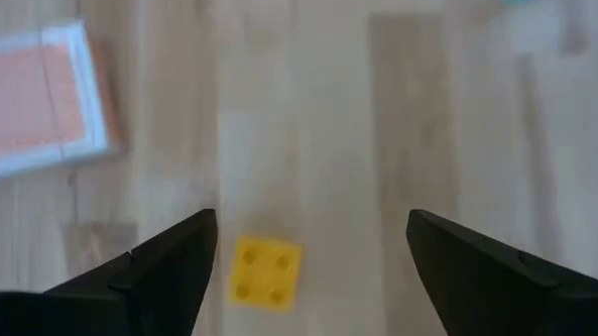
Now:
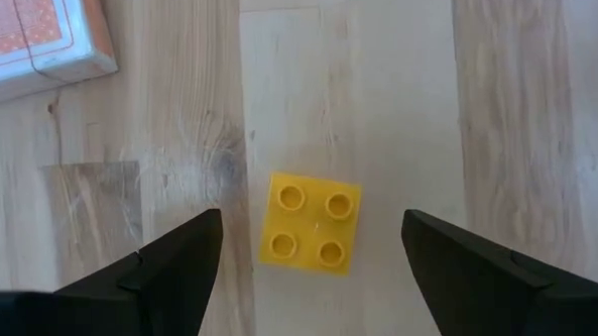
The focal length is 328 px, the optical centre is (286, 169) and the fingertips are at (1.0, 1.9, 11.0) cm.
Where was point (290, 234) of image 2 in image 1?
[249, 283]
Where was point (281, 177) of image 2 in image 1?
[245, 241]
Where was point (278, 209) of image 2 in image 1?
[241, 265]
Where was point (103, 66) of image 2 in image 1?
[113, 151]
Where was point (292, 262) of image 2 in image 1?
[251, 303]
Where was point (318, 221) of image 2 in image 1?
[269, 274]
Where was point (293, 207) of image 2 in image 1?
[252, 264]
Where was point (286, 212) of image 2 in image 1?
[247, 268]
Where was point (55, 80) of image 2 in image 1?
[77, 161]
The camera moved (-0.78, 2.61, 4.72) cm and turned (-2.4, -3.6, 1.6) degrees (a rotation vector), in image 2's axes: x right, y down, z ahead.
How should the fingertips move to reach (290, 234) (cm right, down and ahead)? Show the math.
Match in image 1: (249, 283)
Lens distortion: small
Corrected for the turn = (249, 283) rotated by (2.4, 3.6, -1.6) degrees = (273, 268)
Parallax in y = 268 − 234 = 34 px
Pixels from centre = 268 − 169 = 99 px
Depth = (focal length × move down − pixels from centre × move ahead) ÷ parallax = (328 × 2.61 − 99 × 4.72) ÷ 34 = (856.08 − 467.28) ÷ 34 = 388.8 ÷ 34 = 11.4 cm
Right of the camera = (x − centre x) × depth ÷ focal length = (290 − 286) × 11.4 ÷ 328 = 0.1 cm
Down from the camera = (y − centre y) × depth ÷ focal length = (234 − 169) × 11.4 ÷ 328 = 2.3 cm
From the fingertips = (right, down, depth) − fingertips = (0.1, 2.3, 11.4) − (1.0, 1.9, 11.0) = (-0.9, 0.4, 0.4) cm
Between the fingers? yes
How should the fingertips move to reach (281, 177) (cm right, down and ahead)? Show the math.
Match in image 1: (245, 241)
Lens distortion: small
Corrected for the turn = (245, 241) rotated by (2.4, 3.6, -1.6) degrees = (268, 227)
Parallax in y = 227 − 177 = 50 px
Pixels from centre = 227 − 169 = 58 px
Depth = (focal length × move down − pixels from centre × move ahead) ÷ parallax = (328 × 2.61 − 58 × 4.72) ÷ 50 = (856.08 − 273.76) ÷ 50 = 582.32 ÷ 50 = 11.6 cm
Right of the camera = (x − centre x) × depth ÷ focal length = (281 − 286) × 11.6 ÷ 328 = -0.2 cm
Down from the camera = (y − centre y) × depth ÷ focal length = (177 − 169) × 11.6 ÷ 328 = 0.3 cm
From the fingertips = (right, down, depth) − fingertips = (-0.2, 0.3, 11.6) − (1.0, 1.9, 11.0) = (-1.2, -1.6, 0.6) cm
Between the fingers? maybe
